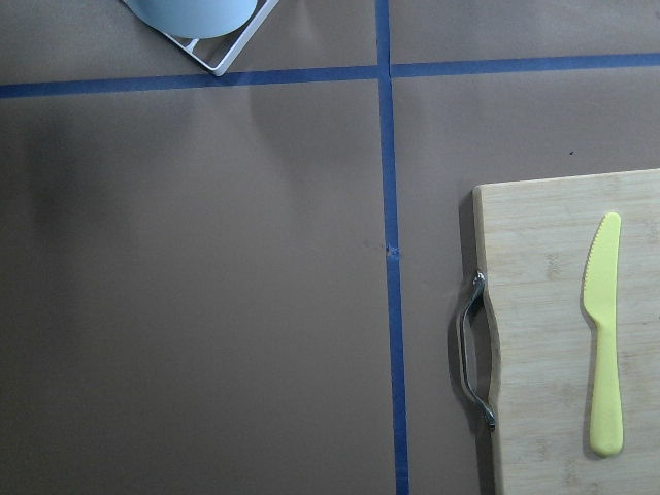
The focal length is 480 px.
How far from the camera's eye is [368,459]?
1.192 feet

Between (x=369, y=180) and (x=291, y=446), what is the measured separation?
209mm

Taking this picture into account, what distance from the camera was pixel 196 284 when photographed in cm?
36.2

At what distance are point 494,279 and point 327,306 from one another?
0.12m

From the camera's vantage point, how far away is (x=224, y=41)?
35.7 cm

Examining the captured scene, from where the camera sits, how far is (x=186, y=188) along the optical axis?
0.36 m

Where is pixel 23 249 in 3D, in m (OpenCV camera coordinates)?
(-0.232, -0.001, 0.361)

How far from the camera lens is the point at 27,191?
0.36 meters

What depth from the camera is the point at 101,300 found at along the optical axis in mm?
361

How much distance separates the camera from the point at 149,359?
36.2 cm

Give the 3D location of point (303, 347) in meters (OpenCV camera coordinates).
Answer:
(-0.020, 0.073, 0.362)

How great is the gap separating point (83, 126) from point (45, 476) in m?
0.27

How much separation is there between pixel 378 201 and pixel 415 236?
0.124ft

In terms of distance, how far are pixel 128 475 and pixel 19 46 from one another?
335 millimetres

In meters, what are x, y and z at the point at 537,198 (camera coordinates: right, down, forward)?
(0.150, -0.038, 0.348)

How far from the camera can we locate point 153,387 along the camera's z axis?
0.36 metres

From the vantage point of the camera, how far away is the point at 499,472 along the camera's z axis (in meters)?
0.35

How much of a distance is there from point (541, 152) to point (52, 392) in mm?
411
